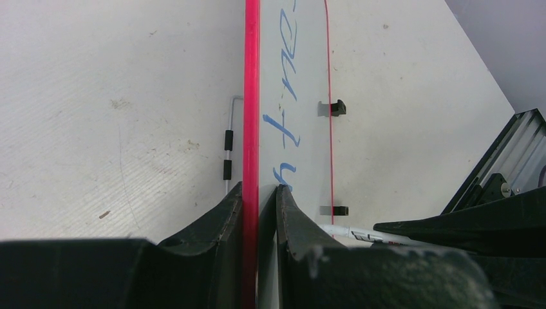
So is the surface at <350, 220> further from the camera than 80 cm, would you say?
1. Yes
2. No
2
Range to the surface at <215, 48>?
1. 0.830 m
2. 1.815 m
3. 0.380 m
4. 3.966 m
3
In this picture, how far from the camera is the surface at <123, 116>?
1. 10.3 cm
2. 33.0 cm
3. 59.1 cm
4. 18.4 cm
2
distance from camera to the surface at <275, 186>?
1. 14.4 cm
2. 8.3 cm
1
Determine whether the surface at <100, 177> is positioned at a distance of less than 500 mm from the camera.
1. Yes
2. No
1
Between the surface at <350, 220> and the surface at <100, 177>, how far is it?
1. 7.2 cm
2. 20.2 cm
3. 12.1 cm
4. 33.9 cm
4
